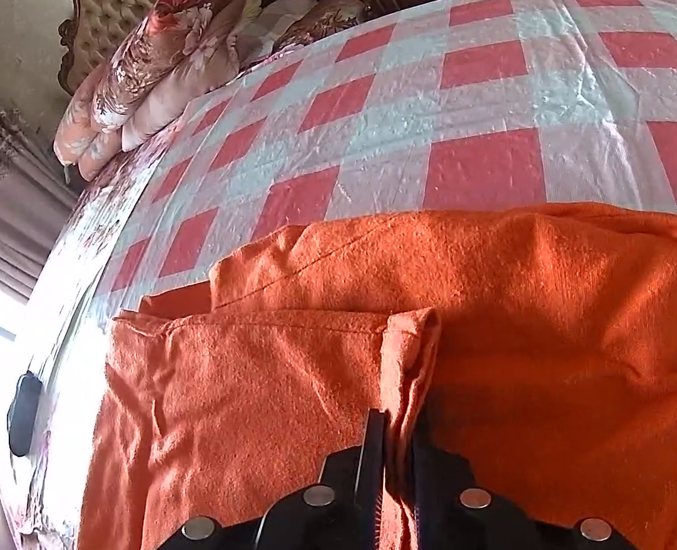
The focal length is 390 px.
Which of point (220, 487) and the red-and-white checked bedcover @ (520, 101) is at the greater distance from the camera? The red-and-white checked bedcover @ (520, 101)
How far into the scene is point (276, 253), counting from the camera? 17.7 cm
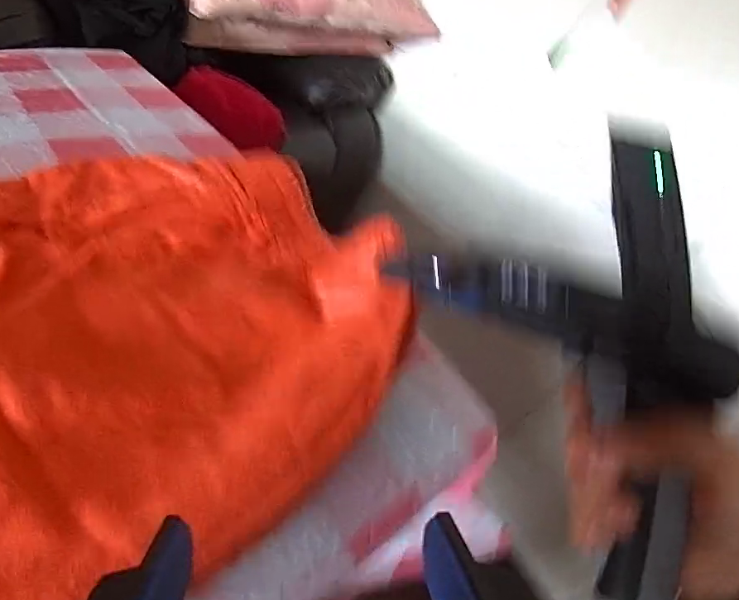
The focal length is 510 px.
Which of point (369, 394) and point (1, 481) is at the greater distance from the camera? Point (369, 394)
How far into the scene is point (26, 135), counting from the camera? 30.2 cm
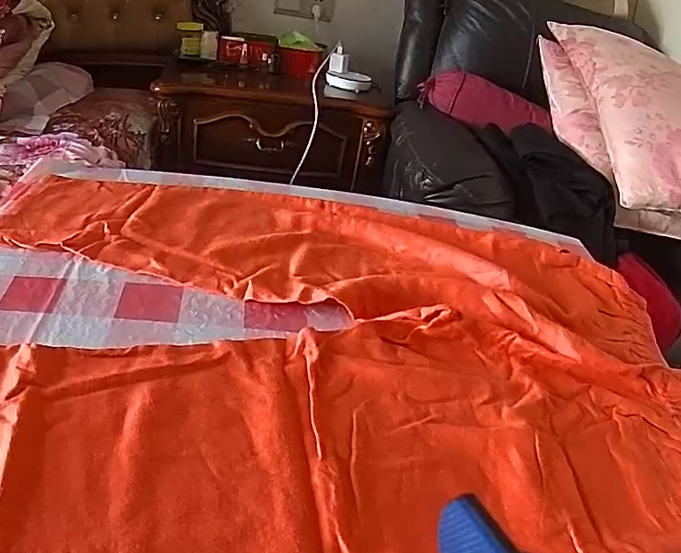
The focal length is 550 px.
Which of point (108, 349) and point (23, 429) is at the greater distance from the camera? Point (108, 349)
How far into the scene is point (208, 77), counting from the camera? 128.2 cm
